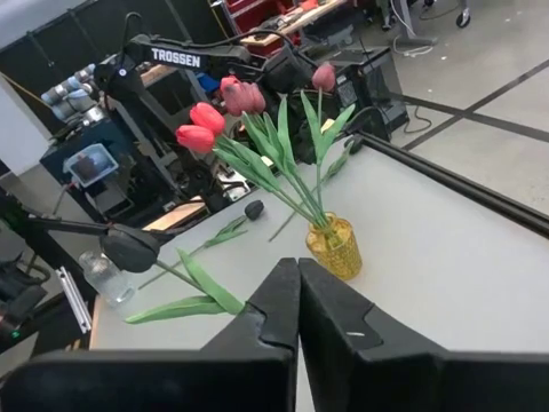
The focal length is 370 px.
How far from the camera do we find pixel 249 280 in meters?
0.656

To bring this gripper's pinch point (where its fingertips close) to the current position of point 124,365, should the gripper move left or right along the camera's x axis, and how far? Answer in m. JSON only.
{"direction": "left", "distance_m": 0.022}

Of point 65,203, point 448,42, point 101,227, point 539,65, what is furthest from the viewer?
point 65,203

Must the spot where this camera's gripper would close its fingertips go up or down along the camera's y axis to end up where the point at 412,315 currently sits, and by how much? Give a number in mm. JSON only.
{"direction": "down", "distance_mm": 121}

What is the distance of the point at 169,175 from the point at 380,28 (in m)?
2.850

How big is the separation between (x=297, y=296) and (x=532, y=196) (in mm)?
1897

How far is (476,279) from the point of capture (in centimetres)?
47.6

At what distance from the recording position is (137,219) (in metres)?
2.964

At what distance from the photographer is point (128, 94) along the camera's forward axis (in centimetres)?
71.5

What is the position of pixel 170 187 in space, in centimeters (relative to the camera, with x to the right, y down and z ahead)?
(-85.9, -15.6, 302.7)

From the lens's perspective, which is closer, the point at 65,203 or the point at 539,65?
the point at 539,65

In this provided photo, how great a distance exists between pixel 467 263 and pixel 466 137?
1.910 m

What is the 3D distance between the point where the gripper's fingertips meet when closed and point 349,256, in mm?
451

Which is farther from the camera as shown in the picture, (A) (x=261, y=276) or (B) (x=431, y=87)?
(B) (x=431, y=87)

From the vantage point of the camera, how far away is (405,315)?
0.478 m

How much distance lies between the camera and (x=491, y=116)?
7.253ft

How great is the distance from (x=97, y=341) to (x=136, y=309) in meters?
0.092

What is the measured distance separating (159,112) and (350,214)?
43.5 cm

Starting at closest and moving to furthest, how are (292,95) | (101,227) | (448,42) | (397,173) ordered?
(292,95)
(397,173)
(101,227)
(448,42)

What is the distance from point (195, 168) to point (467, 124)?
200.5 cm

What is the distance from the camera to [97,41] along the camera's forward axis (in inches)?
159.25

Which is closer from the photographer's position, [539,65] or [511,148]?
[511,148]

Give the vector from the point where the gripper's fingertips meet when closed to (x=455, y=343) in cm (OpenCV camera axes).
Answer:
(20.0, 13.9, 31.5)

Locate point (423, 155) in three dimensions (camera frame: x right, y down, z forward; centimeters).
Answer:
(87.6, -29.9, 218.9)

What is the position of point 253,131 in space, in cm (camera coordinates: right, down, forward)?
(-2.9, -10.2, 50.2)

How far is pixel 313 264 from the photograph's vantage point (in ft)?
0.327

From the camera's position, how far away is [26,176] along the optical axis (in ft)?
15.214
